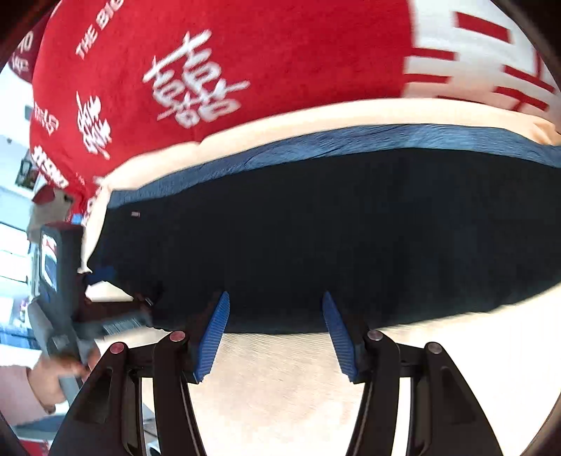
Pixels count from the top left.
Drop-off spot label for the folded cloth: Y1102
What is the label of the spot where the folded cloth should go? Y1102
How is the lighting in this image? Bright, especially on the pale surface
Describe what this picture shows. A black gripper with blue fingertips is in front of a dark cloth laid on a pale surface, with red patterned fabric behind it and a hand holding another device at the left.
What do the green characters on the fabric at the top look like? The characters on that fabric are white, not green, and look like Chinese writing.
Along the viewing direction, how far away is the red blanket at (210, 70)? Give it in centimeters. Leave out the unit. 22.1
